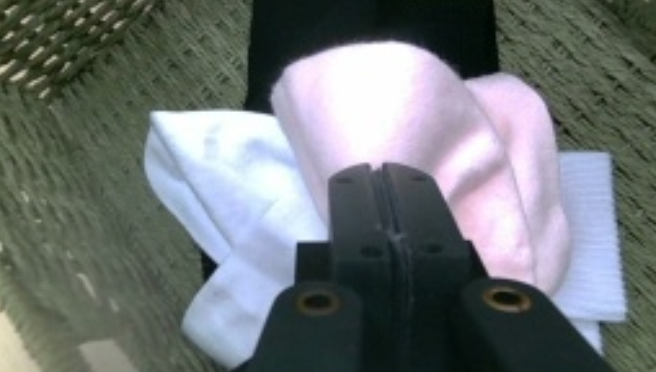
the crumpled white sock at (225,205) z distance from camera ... 248mm
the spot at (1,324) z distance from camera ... 298mm
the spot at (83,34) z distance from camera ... 281mm
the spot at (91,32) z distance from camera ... 282mm
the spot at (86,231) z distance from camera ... 241mm
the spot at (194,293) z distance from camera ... 274mm
